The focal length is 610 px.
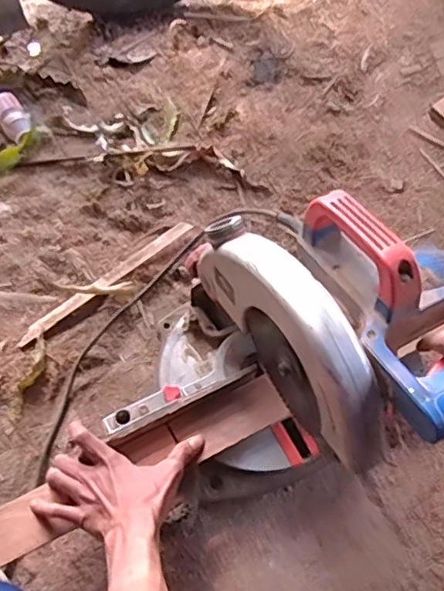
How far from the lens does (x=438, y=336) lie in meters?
0.485

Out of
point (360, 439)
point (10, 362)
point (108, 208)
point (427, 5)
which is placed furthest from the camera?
point (427, 5)

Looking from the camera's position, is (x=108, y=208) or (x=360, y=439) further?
(x=108, y=208)

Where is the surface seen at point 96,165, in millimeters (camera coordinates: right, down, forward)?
(-174, -179, 855)

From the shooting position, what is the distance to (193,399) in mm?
656

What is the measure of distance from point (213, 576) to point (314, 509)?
135 mm

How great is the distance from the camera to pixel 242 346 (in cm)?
70.6

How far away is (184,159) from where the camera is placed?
868mm

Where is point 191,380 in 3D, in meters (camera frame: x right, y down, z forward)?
(-0.035, 0.098, 0.697)

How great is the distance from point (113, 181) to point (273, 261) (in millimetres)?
394

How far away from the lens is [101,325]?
76.1 cm

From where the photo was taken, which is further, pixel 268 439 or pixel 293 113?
pixel 293 113

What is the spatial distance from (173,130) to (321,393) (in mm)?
532

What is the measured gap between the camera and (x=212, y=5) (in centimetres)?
101.4

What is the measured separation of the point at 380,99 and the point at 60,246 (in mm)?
518

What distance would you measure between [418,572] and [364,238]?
0.398 m

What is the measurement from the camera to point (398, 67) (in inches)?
37.73

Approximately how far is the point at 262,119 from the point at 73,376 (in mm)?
462

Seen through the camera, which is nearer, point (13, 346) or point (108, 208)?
point (13, 346)

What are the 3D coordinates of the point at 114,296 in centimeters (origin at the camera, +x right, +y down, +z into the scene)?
(-13.6, 0.2, 77.4)

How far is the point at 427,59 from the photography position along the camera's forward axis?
3.160 feet

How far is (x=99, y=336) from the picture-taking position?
75.7 cm

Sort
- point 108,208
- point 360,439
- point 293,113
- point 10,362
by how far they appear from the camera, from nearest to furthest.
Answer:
1. point 360,439
2. point 10,362
3. point 108,208
4. point 293,113
